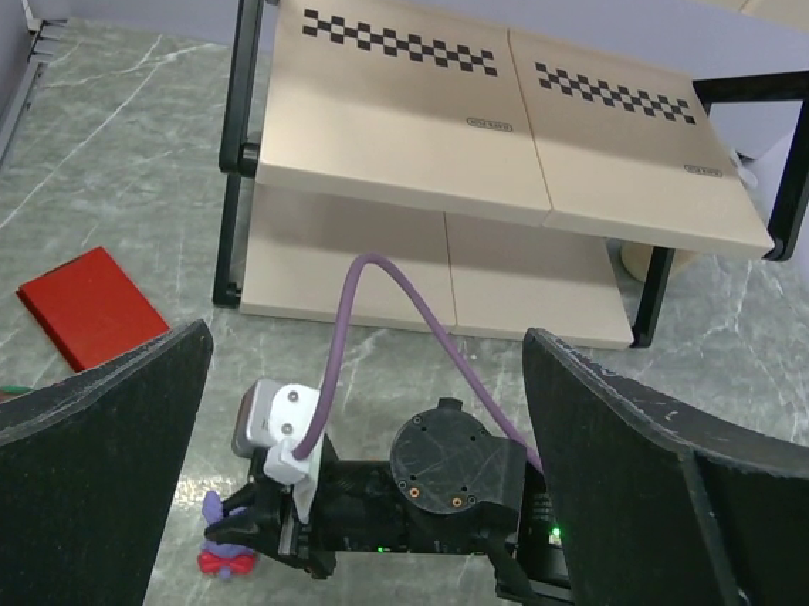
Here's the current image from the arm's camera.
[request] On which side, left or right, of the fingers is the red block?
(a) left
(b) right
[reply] (a) left
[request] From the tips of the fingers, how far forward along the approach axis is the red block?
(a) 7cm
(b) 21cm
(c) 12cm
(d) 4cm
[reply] (b) 21cm
